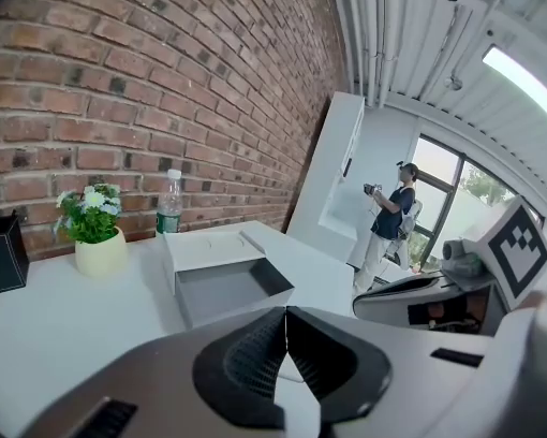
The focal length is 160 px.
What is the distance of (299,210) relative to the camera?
1.372 meters

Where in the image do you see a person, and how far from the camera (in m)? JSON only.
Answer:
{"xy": [390, 221], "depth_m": 1.457}

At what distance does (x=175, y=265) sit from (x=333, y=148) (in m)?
1.321

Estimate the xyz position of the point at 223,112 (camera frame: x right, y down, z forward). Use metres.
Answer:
(-0.174, -0.371, 0.494)

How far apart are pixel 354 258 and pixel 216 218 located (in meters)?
2.314

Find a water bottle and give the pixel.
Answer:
(168, 204)

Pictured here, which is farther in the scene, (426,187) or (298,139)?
(426,187)

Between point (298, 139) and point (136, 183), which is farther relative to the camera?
point (298, 139)

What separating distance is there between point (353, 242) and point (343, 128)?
93.6 cm

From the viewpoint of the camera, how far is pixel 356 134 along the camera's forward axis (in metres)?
1.390

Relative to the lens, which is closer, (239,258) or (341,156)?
(239,258)

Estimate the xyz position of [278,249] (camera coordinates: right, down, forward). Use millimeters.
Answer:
(19, 125, 648)

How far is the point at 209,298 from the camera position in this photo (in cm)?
29.5

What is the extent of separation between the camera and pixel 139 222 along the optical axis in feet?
1.280

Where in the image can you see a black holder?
(1,252)

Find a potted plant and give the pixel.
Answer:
(93, 228)

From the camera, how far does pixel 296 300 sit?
1.262ft

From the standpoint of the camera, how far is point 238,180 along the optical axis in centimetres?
71.4

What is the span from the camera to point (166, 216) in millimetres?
353

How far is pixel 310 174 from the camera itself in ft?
4.266

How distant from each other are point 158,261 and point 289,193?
107.8 cm

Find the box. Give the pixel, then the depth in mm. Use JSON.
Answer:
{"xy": [219, 279], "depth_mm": 358}
